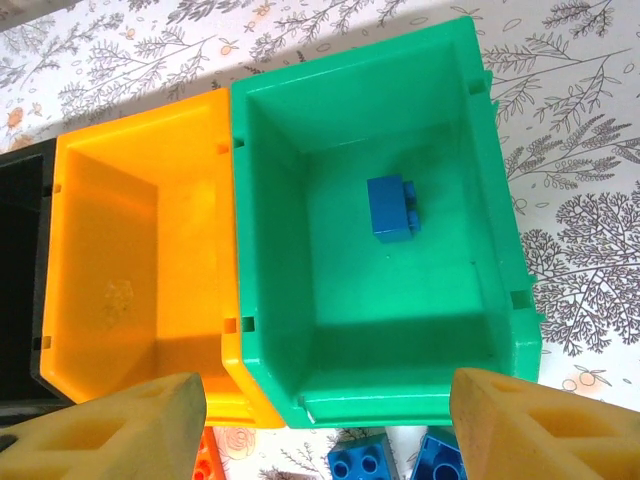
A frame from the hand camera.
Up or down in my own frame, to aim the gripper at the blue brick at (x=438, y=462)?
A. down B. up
A

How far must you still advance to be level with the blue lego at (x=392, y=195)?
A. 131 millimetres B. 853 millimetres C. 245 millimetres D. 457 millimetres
A

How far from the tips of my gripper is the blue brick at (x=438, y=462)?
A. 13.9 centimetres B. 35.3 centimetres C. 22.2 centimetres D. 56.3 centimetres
A

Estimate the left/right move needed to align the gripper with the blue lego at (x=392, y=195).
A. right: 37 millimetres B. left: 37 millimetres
A

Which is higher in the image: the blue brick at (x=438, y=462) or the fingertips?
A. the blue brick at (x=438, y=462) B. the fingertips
B

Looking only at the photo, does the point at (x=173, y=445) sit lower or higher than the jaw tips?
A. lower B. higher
A

